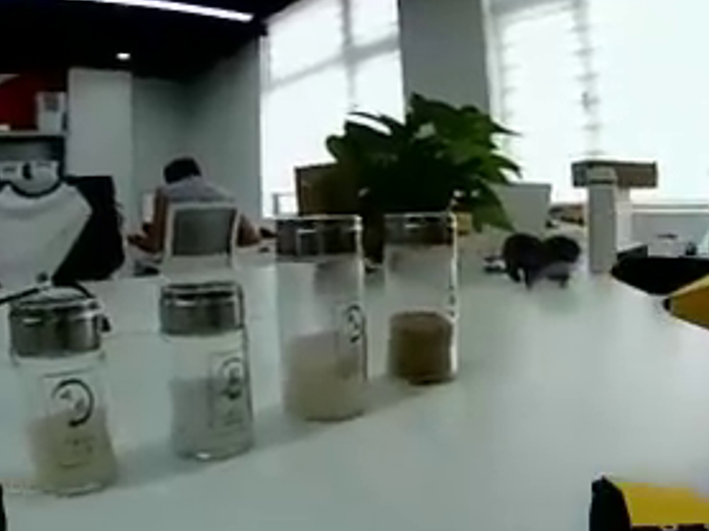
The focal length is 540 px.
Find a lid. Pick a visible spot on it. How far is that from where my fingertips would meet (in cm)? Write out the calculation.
Where the fingertips would meet: at (292, 463), depth ≈ 12.4 cm
Lid: at (210, 307), depth ≈ 26.0 cm
Forward = object depth - fingertip depth = 26.0 - 12.4 = 13.6 cm
Right of the fingertips ≈ -4.3 cm
Down from the fingertips ≈ -2.5 cm
Straight-line distance = √(forward² + right² + down²) = √(13.6² + (-4.3)² + (-2.5)²) = 14.5 cm
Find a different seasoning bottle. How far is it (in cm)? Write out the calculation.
Location: (317, 246)
Opposite edges: (278, 319), (362, 316)
Apparent size = √((362 - 278)² + (319 - 316)²) = 84 px
Physical size ≈ 4.9 cm
Depth = focal length × physical size / apparent size = 540 × 4.9 / 84 = 31.5 cm
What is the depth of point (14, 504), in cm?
19.5
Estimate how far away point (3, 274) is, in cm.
109.1
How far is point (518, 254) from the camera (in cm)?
88.6
